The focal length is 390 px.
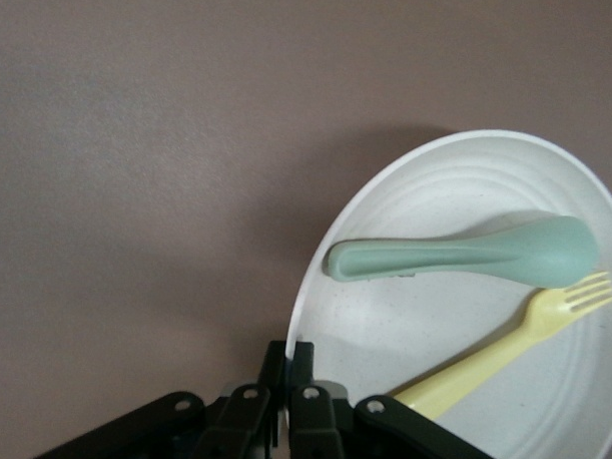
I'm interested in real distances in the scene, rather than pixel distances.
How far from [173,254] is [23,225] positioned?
0.260ft

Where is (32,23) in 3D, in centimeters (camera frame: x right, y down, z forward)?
(-13.7, -10.3, 19.8)

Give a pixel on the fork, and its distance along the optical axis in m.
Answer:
[511, 344], 0.185 m

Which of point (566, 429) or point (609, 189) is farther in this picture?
point (609, 189)

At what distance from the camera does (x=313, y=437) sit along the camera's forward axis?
9.0 centimetres

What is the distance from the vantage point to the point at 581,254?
0.170 meters

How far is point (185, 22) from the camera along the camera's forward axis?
0.200m

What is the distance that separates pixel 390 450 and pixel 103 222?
17.6 cm

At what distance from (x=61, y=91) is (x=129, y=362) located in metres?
0.146

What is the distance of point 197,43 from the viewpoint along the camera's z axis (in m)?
0.200

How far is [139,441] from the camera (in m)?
0.096

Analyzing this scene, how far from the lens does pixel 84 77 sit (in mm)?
200

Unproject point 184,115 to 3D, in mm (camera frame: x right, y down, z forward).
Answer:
(-62, -59, 202)

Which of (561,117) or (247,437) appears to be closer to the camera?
(247,437)

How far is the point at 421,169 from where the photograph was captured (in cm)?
16.7

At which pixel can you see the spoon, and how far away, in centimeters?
(462, 253), 16.8 centimeters

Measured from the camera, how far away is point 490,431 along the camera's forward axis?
19.2 centimetres

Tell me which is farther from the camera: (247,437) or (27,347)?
(27,347)
